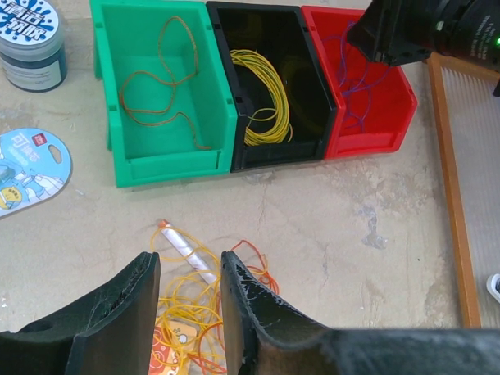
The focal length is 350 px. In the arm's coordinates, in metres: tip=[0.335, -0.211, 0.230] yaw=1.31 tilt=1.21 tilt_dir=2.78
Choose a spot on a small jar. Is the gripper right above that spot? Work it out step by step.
Small jar: pixel (27, 32)
Spot straight below the gripper: (138, 302)
Offset right in the picture ≈ -0.125 m
Offset up in the picture ≈ 0.227 m
Picture right, in the arm's axes = (cos(yaw), sin(yaw)) = (cos(1.31), sin(1.31)) = (0.258, 0.966)
Picture up, in the arm's axes = (-sin(yaw), cos(yaw)) = (-0.966, 0.258)
Move = offset right × picture right + offset up × picture up = -0.125 × (0.258, 0.966) + 0.227 × (-0.966, 0.258) = (-0.252, -0.062) m
New position = tip + move = (0.335, -0.211) + (-0.252, -0.062) = (0.083, -0.273) m
Distance to move = √((-0.252)² + (-0.062)²) = 0.260 m
Lined up (within 0.02 m)? 0.260 ≥ 0.02, so no
